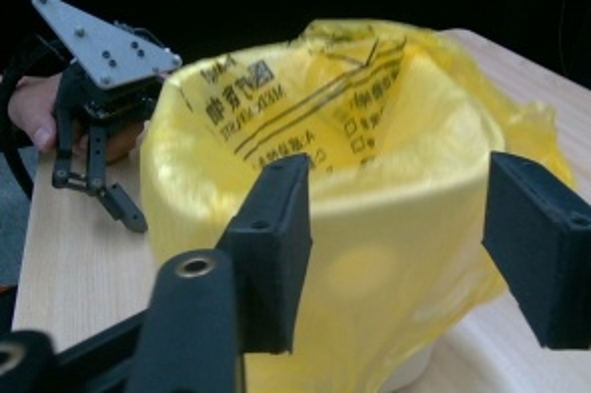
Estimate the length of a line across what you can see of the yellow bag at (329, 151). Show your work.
True size: about 15.4 cm
Edge pixels: (256, 49), (454, 324)
Size in the image = sqrt((454 - 256)^2 + (324 - 49)^2) = 339 px
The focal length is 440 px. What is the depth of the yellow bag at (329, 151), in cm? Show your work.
Depth = focal length * true size / size in the image = 440 * 15.4 / 339 = 20.0 cm
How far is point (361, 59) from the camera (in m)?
0.21
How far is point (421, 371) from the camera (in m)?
0.25
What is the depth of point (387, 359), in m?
0.17
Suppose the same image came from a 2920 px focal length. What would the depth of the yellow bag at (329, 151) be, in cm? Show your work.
Depth = focal length * true size / size in the image = 2920 * 15.4 / 339 = 132.6 cm
